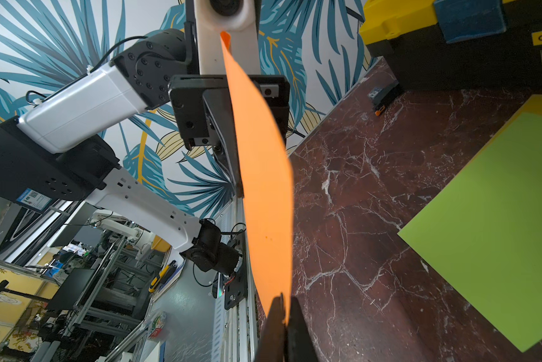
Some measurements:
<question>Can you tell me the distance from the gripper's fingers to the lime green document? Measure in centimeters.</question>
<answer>27.1 centimetres.</answer>
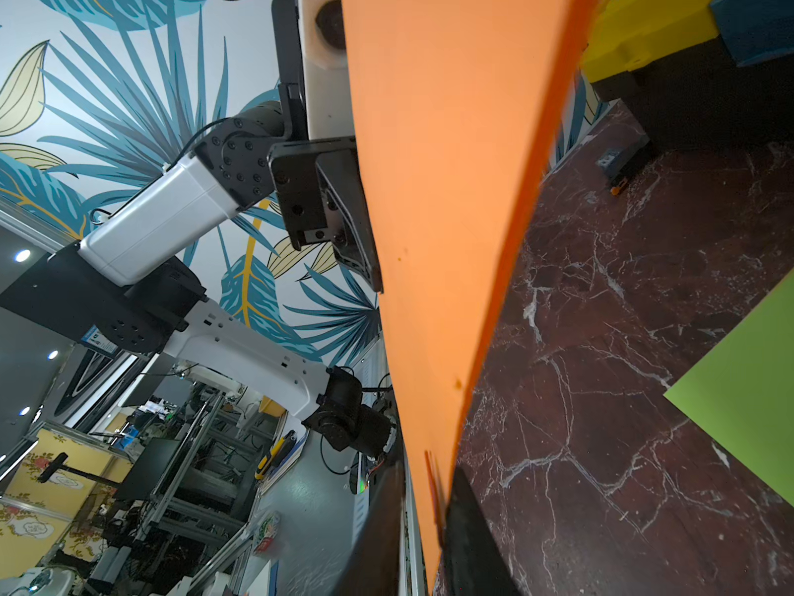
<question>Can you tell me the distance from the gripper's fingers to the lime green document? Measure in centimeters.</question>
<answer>27.6 centimetres.</answer>
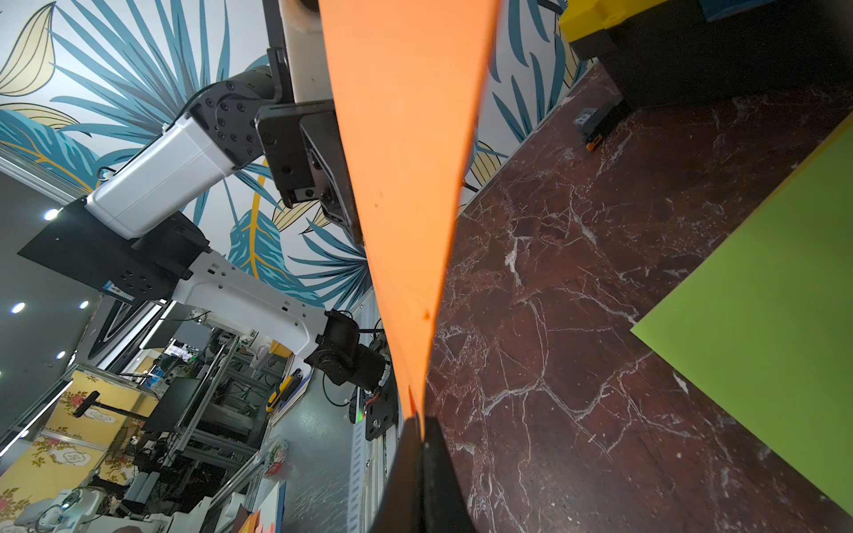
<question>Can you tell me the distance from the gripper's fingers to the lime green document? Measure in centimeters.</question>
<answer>26.4 centimetres.</answer>
